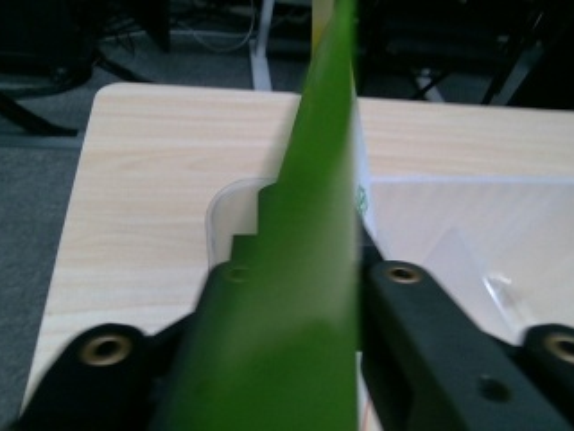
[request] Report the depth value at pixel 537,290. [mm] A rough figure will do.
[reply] 270 mm.
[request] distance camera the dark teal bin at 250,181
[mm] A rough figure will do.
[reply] Not in the image.
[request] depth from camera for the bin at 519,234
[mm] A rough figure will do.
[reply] 255 mm.
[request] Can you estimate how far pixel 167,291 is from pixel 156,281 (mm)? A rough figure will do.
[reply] 10 mm.
